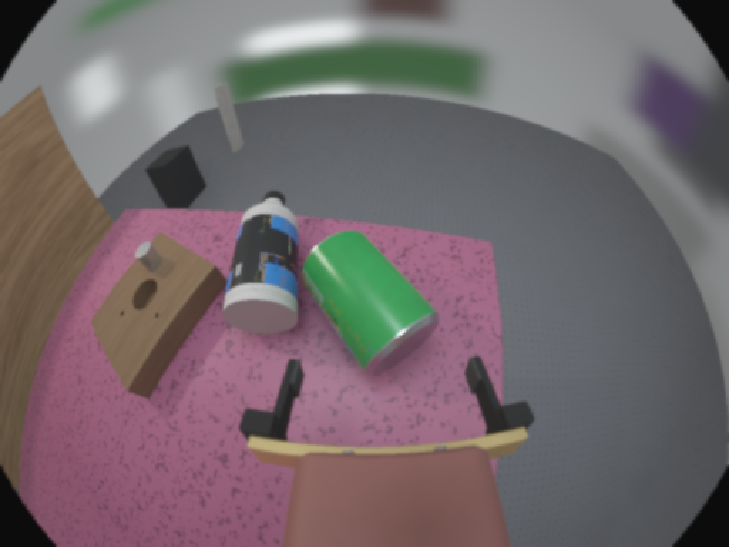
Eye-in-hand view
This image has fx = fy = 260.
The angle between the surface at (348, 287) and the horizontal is 25°.
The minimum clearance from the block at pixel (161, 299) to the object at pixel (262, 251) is 2.6 centimeters.
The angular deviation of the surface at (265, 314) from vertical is 0°.
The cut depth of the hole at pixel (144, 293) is 2.6 centimeters.
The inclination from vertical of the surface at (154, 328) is 90°.
